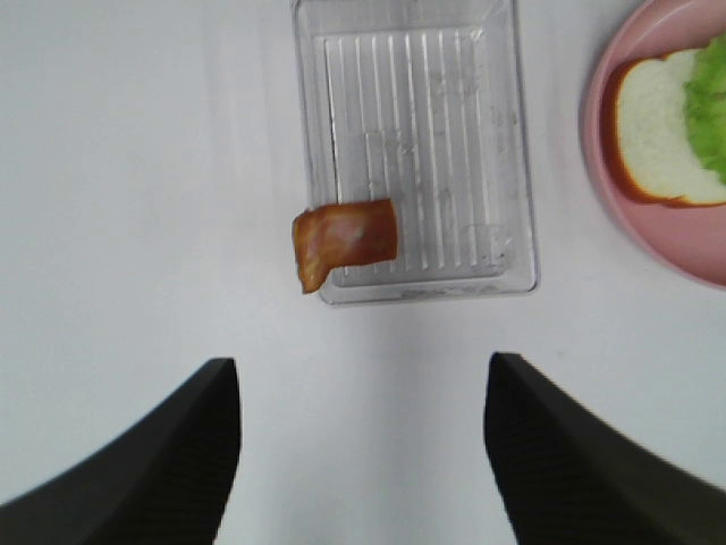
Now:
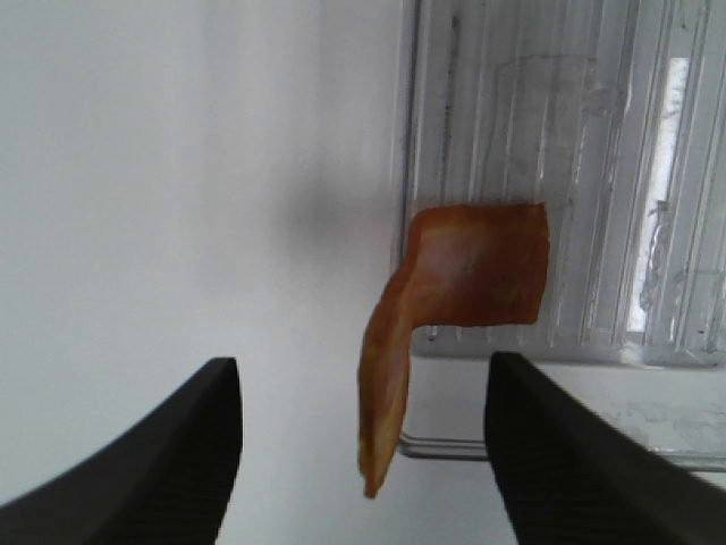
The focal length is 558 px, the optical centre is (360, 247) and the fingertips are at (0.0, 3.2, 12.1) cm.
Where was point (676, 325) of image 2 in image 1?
[470, 255]
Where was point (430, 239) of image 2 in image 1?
[334, 220]
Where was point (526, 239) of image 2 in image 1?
[384, 216]
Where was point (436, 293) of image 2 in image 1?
[343, 249]
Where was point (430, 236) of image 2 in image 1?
[334, 219]
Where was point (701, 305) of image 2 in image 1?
[481, 243]
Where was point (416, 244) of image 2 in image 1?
[322, 218]
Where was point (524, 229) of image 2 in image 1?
[382, 212]
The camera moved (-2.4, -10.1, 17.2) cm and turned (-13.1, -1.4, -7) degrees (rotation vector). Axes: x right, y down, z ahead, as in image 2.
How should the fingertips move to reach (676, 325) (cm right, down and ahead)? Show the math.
Same point in image 1: (470, 255)
Lens distortion: small
Corrected for the turn = (470, 255) rotated by (13.1, 1.4, 7) degrees = (493, 140)
Parallax in y = 140 - 325 = -185 px
Pixels from centre = 140 - 247 = -107 px
Depth = (focal length * move down - pixels from centre * move ahead) / parallax = (558 * (-10.1) - (-107) * 17.2) / (-185) = (-5635.8 - (-1840.4)) / (-185) = -3795.4 / (-185) = 20.5 cm
Right of the camera ~ 11.4 cm
Down from the camera ~ 2.8 cm
Offset = (right, down, depth) - fingertips = (11.4, 2.8, 20.5) - (0.0, 3.2, 12.1) = (11.4, -0.4, 8.4) cm
Is that point where the fingertips would close? no
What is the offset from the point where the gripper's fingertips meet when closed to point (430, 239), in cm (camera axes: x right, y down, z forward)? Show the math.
Same point in image 1: (334, 220)
Lens distortion: small
Corrected for the turn = (334, 220) rotated by (13.1, 1.4, 7) degrees = (359, 86)
Parallax in y = 86 - 239 = -153 px
Pixels from centre = 86 - 247 = -161 px
Depth = (focal length * move down - pixels from centre * move ahead) / parallax = (558 * (-10.1) - (-161) * 17.2) / (-153) = (-5635.8 - (-2769.2)) / (-153) = -2866.6 / (-153) = 18.7 cm
Right of the camera = (x - centre x) * depth / focal length = (430 - 360) * 18.7 / 558 = 2.3 cm
Down from the camera = (y - centre y) * depth / focal length = (239 - 247) * 18.7 / 558 = -0.3 cm
Offset = (right, down, depth) - fingertips = (2.3, -0.3, 18.7) - (0.0, 3.2, 12.1) = (2.3, -3.5, 6.6) cm
Is that point where the fingertips would close? no
